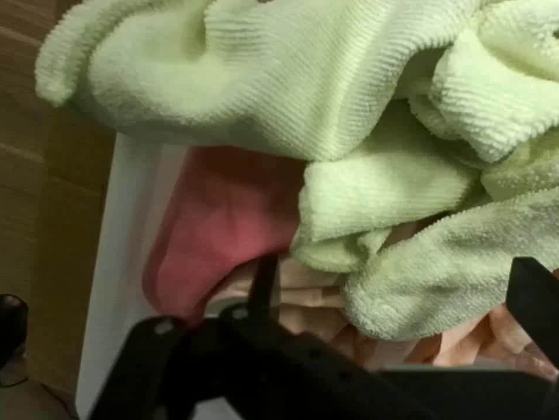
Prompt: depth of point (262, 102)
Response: Approx. 15.3 centimetres

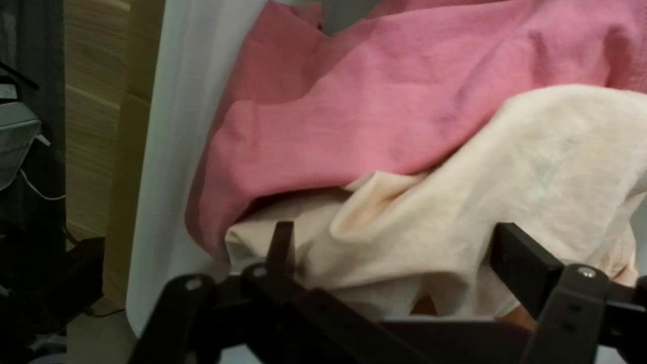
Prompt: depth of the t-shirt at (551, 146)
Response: Approx. 15.0 centimetres

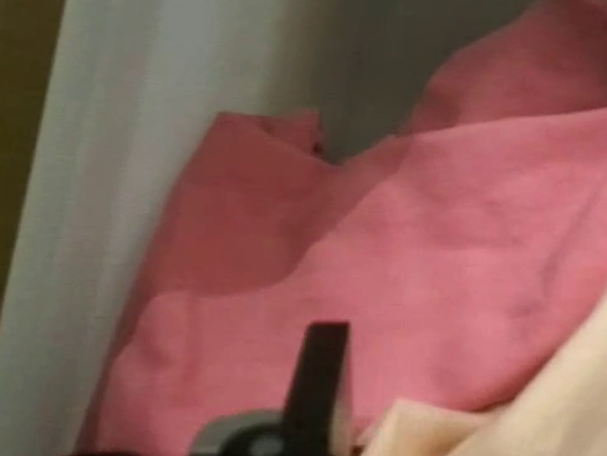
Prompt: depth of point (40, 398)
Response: Approx. 26.9 centimetres

